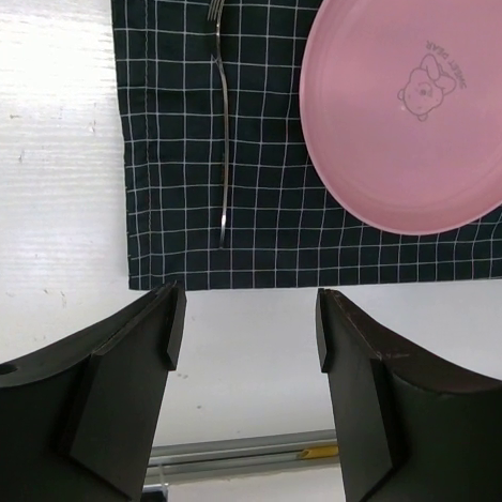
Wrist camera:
Operator: left shift needed to align gripper with the pink plate at column 437, row 92? Write 1 for yes and 0 for no.
Robot: 0
Operator: Guess how far the fork at column 215, row 9 is from the lens. Roughly is fine. Answer in a sentence.
Robot: It's roughly 248 millimeters from the lens.
Operator: How distant is the dark checked cloth at column 291, row 237 from the gripper fingertips? Roughly is fine. Tell me briefly.
Robot: My estimate: 178 millimeters.
Operator: For this frame, decide whether the end effector is aligned with the fork at column 215, row 9 to within 20 millimeters. Write 1 for yes and 0 for no.
Robot: 0
